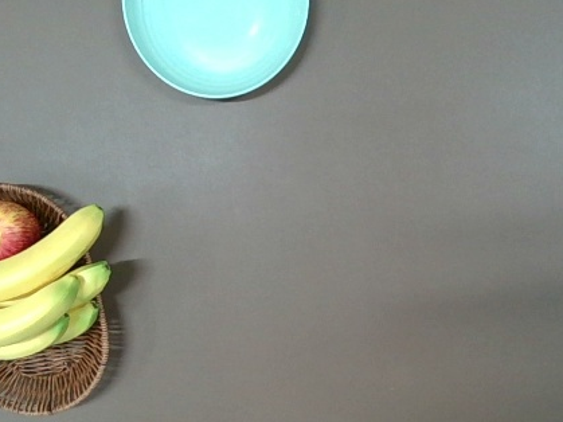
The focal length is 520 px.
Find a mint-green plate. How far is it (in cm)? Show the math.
Pixel: (215, 18)
Endpoints: (125, 24), (307, 24)
Span in pixels = 307 - 125 = 182 px
True span: about 19.4 cm
Distance from the camera = focal length * true span / span in pixels = 520 * 19.4 / 182 = 55.4 cm
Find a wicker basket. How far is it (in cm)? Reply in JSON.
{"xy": [31, 379], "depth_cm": 64.7}
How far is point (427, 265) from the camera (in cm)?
60.8
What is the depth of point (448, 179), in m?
0.588
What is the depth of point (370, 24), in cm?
56.1
